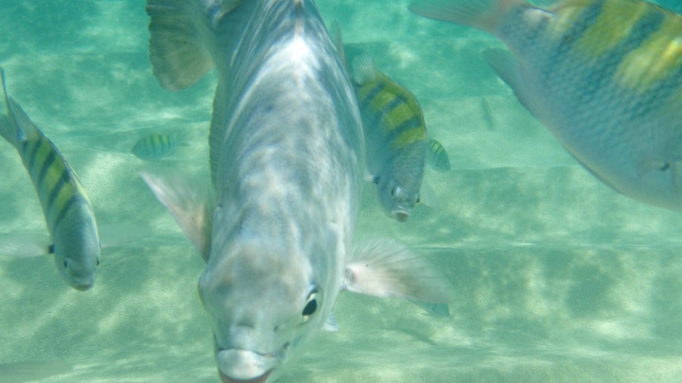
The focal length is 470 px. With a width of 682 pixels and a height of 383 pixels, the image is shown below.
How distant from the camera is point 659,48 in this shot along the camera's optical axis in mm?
1720

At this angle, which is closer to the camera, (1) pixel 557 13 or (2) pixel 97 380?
(1) pixel 557 13

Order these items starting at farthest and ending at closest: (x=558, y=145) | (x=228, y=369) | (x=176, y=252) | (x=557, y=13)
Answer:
(x=558, y=145)
(x=176, y=252)
(x=557, y=13)
(x=228, y=369)

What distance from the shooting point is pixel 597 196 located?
815cm

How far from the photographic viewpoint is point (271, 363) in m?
1.20

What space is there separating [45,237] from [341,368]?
7.73 ft

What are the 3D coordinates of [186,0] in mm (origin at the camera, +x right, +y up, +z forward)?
(-836, 1038, 2561)

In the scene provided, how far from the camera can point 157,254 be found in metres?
5.42

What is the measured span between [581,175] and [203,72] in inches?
294

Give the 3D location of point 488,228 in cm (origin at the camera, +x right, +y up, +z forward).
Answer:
(243, -61, 760)

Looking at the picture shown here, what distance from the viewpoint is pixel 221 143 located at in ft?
6.37

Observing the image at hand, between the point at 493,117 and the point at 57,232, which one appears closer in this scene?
the point at 57,232

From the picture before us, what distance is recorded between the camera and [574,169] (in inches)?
329

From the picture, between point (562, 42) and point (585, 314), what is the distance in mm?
4570

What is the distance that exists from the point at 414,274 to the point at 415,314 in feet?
13.0

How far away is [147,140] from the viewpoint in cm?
696

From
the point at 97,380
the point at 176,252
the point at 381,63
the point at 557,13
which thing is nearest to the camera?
the point at 557,13

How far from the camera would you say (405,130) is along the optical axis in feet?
8.36

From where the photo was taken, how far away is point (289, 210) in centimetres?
133

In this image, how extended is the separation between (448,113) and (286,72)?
9610 mm

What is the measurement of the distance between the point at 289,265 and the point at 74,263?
1.84m

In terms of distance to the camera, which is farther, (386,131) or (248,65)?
(386,131)

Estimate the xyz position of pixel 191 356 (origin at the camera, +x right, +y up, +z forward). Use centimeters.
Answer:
(-144, -159, 454)
